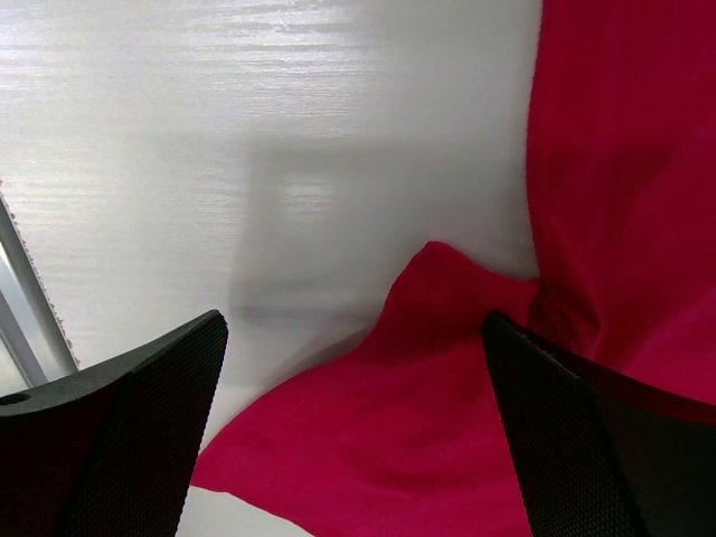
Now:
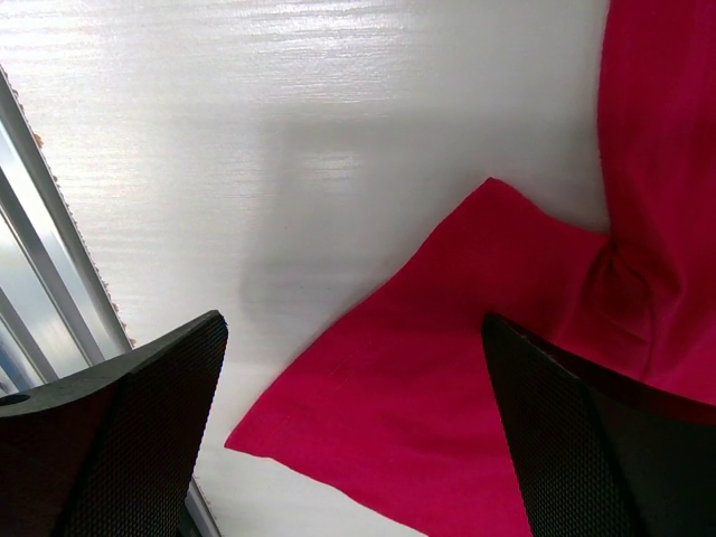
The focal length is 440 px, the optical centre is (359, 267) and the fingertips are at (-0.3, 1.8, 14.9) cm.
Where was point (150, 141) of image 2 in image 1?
[115, 163]
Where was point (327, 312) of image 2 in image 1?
[294, 348]
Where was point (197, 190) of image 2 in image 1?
[166, 215]
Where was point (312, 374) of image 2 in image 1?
[276, 407]
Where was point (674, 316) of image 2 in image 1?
[596, 350]
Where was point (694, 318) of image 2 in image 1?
[613, 351]
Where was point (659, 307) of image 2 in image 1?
[583, 343]
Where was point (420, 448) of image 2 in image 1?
[376, 480]
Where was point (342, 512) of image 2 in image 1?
out of view
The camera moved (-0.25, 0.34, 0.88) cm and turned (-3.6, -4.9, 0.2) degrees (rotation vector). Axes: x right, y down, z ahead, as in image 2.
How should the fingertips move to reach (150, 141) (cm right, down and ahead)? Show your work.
In image 1: (115, 163)
Lens distortion: small
Without the rotation = (115, 163) rotated by (3.6, 4.9, -0.2) degrees = (158, 139)
Parallax in x = 158 - 150 = 8 px, too small to triangulate
Depth by eye ~ 13.3 cm
Right of the camera = (x - centre x) * depth / focal length = (150 - 359) * 13.3 / 440 = -6.3 cm
Down from the camera = (y - centre y) * depth / focal length = (141 - 267) * 13.3 / 440 = -3.8 cm
From the fingertips = (right, down, depth) - fingertips = (-6.3, -3.8, 13.3) - (-0.3, 1.8, 14.9) = (-6.0, -5.6, -1.6) cm
Between the fingers? no
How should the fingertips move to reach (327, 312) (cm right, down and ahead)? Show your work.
In image 1: (294, 348)
Lens distortion: small
Without the rotation = (294, 348) rotated by (3.6, 4.9, -0.2) degrees = (333, 319)
Parallax in y = 319 - 312 = 7 px, too small to triangulate
Depth by eye ~ 15.9 cm
Right of the camera = (x - centre x) * depth / focal length = (327 - 359) * 15.9 / 440 = -1.2 cm
Down from the camera = (y - centre y) * depth / focal length = (312 - 267) * 15.9 / 440 = 1.6 cm
From the fingertips = (right, down, depth) - fingertips = (-1.2, 1.6, 15.9) - (-0.3, 1.8, 14.9) = (-0.9, -0.2, 1.0) cm
Between the fingers? maybe
